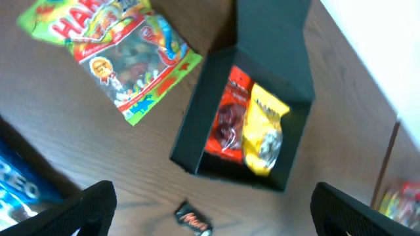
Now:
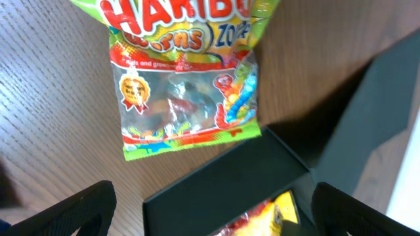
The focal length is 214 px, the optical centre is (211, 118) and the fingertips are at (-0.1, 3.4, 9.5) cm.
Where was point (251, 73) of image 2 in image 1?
[158, 19]
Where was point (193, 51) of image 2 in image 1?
[115, 23]
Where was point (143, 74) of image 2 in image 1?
[99, 54]
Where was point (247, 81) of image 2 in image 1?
[160, 25]
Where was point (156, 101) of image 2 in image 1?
[122, 73]
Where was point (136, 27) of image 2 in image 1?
[76, 29]
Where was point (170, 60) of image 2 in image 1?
[109, 40]
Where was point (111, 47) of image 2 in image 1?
[73, 52]
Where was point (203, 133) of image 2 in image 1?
[163, 75]
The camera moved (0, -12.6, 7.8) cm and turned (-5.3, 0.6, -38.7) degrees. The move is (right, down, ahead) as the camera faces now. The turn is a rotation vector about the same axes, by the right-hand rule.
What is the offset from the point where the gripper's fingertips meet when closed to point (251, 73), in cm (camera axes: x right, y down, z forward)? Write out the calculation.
In image 1: (158, 19)
Lens distortion: small
Corrected for the turn = (158, 19) rotated by (5.3, -0.6, 38.7) degrees = (237, -18)
Shift in y = -18 - 73 = -91 px
Pixels from centre = -18 - 118 = -136 px
Depth = (focal length * move down - pixels from centre * move ahead) / shift = (214 * (-12.6) - (-136) * 7.8) / (-91) = (-2696.4 - (-1060.8)) / (-91) = -1635.6 / (-91) = 18.0 cm
Right of the camera = (x - centre x) * depth / focal length = (251 - 211) * 18.0 / 214 = 3.4 cm
Down from the camera = (y - centre y) * depth / focal length = (73 - 118) * 18.0 / 214 = -3.8 cm
Offset = (right, down, depth) - fingertips = (3.4, -3.8, 18.0) - (-0.1, 3.4, 9.5) = (3.5, -7.2, 8.5) cm
If I closed now, would that point be between the fingertips? no
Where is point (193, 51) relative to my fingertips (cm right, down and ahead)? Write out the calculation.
In image 1: (115, 23)
Lens distortion: small
Corrected for the turn = (115, 23) rotated by (5.3, -0.6, 38.7) degrees = (199, -44)
Shift in y = -44 - 51 = -95 px
Pixels from centre = -44 - 118 = -162 px
Depth = (focal length * move down - pixels from centre * move ahead) / shift = (214 * (-12.6) - (-162) * 7.8) / (-95) = (-2696.4 - (-1263.6)) / (-95) = -1432.8 / (-95) = 15.1 cm
Right of the camera = (x - centre x) * depth / focal length = (193 - 211) * 15.1 / 214 = -1.3 cm
Down from the camera = (y - centre y) * depth / focal length = (51 - 118) * 15.1 / 214 = -4.7 cm
Offset = (right, down, depth) - fingertips = (-1.3, -4.7, 15.1) - (-0.1, 3.4, 9.5) = (-1.2, -8.1, 5.6) cm
If I closed now, would that point be between the fingertips? no
